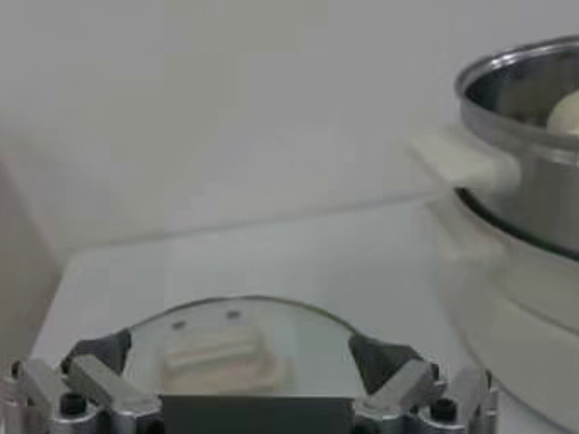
distance camera pixel (82, 77)
Use a full sentence. Answer: The distance between the camera and pixel (82, 77) comes out to 62.6 cm.
Distance of pixel (561, 428) from the lens? Tell me briefly. Answer: Pixel (561, 428) appears at a camera distance of 42.3 cm.
Compute the depth of pixel (422, 147) in camera coordinates. Tell me briefly. Answer: The distance from the camera to pixel (422, 147) is 40.0 cm.
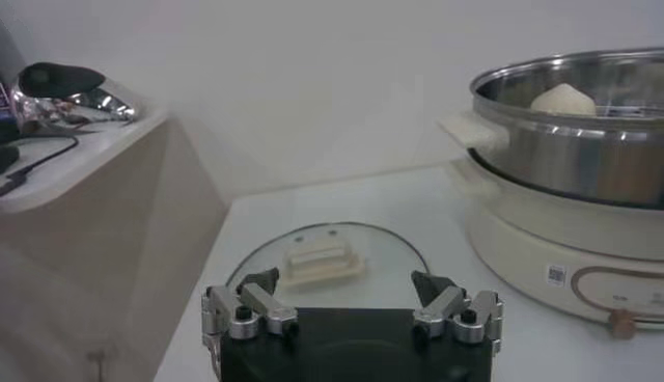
distance camera pixel (182, 31)
Use a full sentence. Answer: The distance between the camera and pixel (182, 31) comes out to 58.9 cm.
Distance of pixel (302, 202) from the lens? Tell me briefly. Answer: Pixel (302, 202) appears at a camera distance of 66.3 cm.
Compute the depth of pixel (468, 267) in camera coordinates. Tell me briefly. Answer: The distance from the camera to pixel (468, 267) is 45.1 cm.
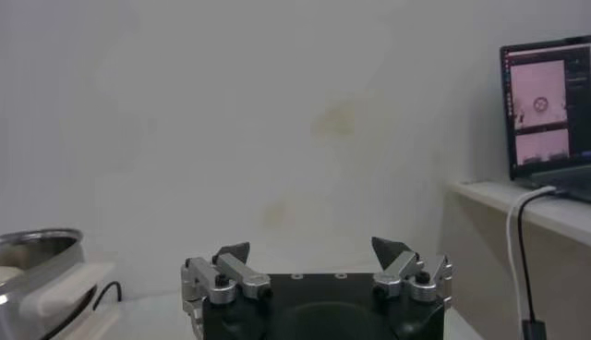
distance camera pixel (73, 265)
Use a full sentence. Answer: The distance between the camera and pixel (73, 265) comes out to 35.2 cm.
Distance of pixel (352, 147) from the lens? Tell me briefly. Answer: Pixel (352, 147) appears at a camera distance of 65.8 cm.
Compute the depth of pixel (450, 99) in camera coordinates. Tell me briefly. Answer: The distance from the camera to pixel (450, 99) is 66.2 cm.
